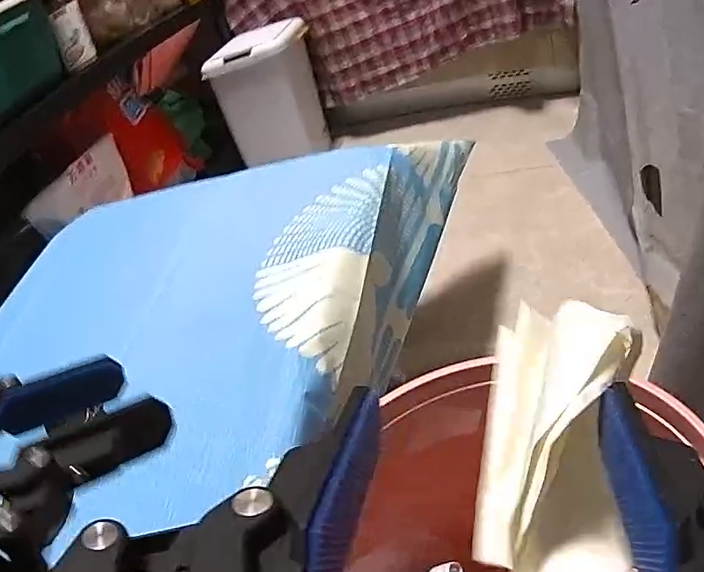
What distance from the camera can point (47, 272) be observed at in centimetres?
57.4

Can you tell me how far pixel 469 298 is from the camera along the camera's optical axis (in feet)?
2.596

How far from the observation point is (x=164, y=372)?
0.371 m

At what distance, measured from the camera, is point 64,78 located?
751mm

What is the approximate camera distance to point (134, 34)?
0.905 meters

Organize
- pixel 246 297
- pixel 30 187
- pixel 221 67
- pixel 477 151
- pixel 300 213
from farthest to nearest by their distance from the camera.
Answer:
pixel 477 151 > pixel 221 67 > pixel 30 187 > pixel 300 213 > pixel 246 297

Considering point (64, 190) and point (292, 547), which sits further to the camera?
point (64, 190)

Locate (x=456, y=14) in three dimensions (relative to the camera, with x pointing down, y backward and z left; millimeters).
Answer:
(-597, -1066, -204)

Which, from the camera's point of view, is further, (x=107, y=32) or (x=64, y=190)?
(x=107, y=32)

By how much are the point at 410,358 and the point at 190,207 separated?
364mm

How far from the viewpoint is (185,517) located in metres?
0.271

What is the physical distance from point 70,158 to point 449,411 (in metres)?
0.796

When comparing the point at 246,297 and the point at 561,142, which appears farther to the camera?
the point at 561,142

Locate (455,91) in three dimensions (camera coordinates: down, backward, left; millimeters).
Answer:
(-482, -1263, -243)

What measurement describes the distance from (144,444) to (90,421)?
0.063ft

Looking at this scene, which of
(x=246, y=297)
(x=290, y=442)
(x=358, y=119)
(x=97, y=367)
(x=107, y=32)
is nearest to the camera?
(x=97, y=367)

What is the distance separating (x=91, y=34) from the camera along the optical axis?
84.2 centimetres

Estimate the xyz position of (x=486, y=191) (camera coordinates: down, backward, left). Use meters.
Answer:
(-0.179, -0.988, -0.251)

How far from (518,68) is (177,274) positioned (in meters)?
1.040

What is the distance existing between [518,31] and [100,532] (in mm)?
1190

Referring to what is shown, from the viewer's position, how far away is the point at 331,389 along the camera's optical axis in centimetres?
33.2

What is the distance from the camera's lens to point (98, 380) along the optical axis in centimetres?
19.2

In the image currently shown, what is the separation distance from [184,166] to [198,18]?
33.6cm
